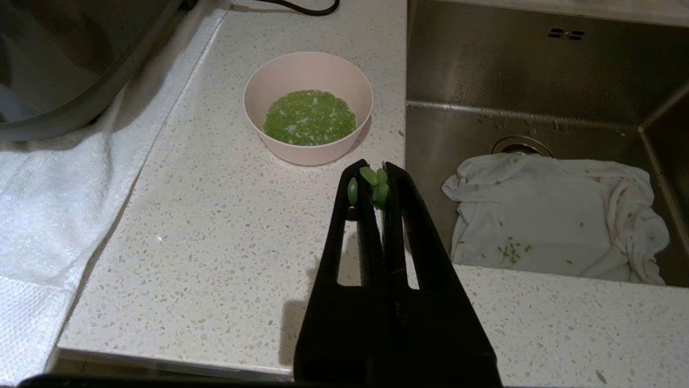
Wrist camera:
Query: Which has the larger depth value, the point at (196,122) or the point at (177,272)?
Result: point at (196,122)
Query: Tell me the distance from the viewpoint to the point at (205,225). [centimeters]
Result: 33
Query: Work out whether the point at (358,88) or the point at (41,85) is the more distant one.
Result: point at (358,88)
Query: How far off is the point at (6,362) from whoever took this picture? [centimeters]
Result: 27
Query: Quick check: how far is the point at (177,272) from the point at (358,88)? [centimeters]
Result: 24
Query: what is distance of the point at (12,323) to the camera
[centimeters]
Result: 28
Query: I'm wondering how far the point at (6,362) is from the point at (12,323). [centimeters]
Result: 3
